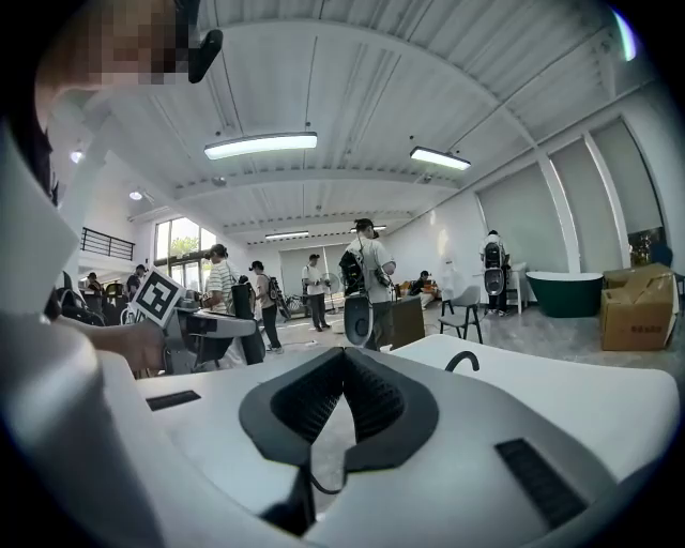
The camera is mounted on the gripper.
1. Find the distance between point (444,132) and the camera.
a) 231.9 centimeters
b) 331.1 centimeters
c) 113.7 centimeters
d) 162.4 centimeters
d
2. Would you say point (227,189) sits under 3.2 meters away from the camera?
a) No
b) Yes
b
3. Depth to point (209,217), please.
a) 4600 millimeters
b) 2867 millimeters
b
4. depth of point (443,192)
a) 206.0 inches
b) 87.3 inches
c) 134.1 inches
c
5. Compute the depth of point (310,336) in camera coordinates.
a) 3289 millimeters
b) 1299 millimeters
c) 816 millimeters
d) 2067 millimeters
a
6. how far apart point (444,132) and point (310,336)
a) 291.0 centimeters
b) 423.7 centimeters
b
